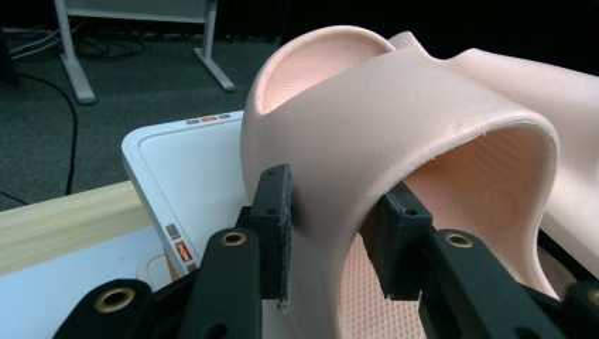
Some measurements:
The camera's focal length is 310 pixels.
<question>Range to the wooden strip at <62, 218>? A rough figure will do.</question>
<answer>14 inches.</answer>
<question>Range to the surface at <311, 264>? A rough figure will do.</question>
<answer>4 inches.</answer>
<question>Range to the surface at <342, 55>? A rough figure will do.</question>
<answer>7 inches.</answer>
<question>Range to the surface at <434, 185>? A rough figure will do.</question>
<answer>7 inches.</answer>
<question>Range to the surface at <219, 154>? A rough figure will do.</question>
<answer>9 inches.</answer>
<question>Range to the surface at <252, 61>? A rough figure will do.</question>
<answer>88 inches.</answer>
